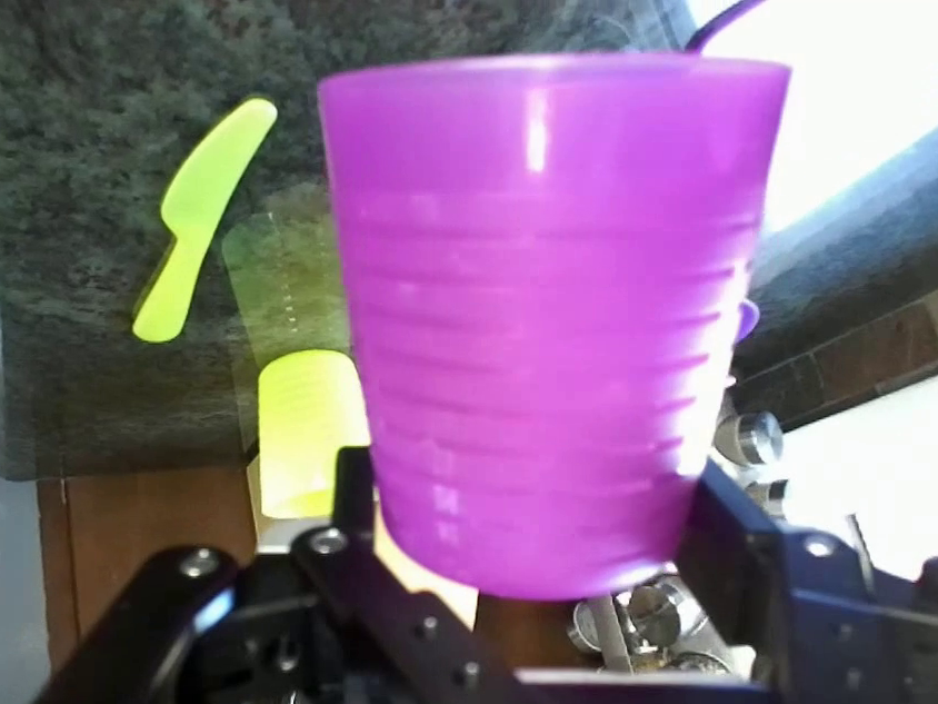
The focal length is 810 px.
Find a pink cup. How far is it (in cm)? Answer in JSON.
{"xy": [539, 311], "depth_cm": 11.3}
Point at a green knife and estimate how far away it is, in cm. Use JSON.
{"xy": [202, 224], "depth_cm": 31.9}
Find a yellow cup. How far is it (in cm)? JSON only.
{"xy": [308, 434], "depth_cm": 44.7}
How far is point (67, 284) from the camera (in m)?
0.350
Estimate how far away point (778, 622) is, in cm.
9.9
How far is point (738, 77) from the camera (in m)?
0.100
